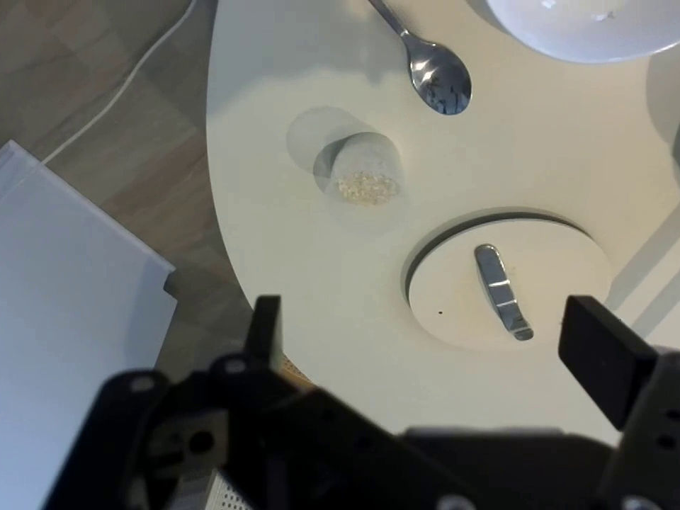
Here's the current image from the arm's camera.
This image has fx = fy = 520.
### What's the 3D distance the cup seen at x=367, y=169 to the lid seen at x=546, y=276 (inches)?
9.1 in.

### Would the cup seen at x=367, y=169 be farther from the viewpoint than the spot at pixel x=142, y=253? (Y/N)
N.

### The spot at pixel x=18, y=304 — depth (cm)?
120.2 cm.

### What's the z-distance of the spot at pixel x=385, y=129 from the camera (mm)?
447 mm.

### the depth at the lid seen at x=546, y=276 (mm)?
539 mm.

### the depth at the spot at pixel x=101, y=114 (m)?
1.287 m.

